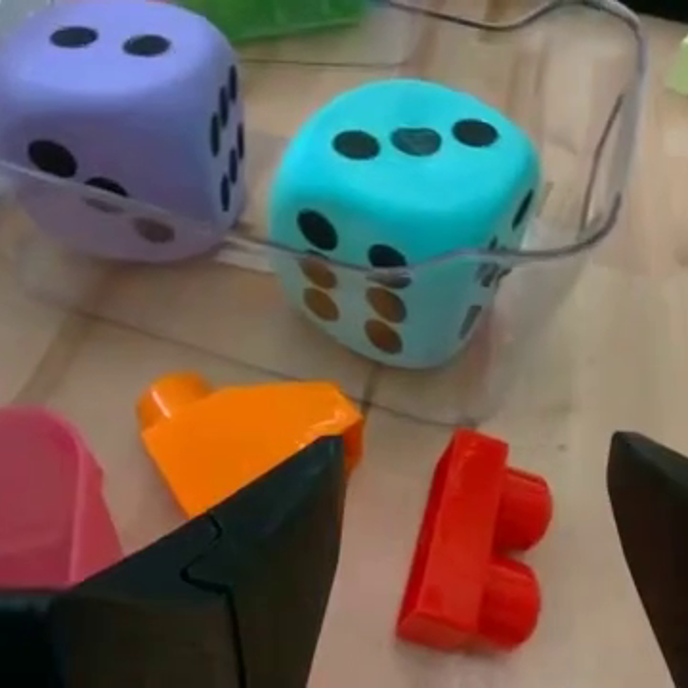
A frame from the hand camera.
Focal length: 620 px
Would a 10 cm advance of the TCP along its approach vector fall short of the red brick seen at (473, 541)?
No
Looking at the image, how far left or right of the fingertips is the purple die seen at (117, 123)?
12.0 cm to the left
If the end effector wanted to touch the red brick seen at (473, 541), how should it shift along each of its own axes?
0.4 cm to the right, then 6.3 cm down, then 5.9 cm forward
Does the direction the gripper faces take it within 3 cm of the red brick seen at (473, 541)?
No
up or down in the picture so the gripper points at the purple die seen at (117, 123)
Up
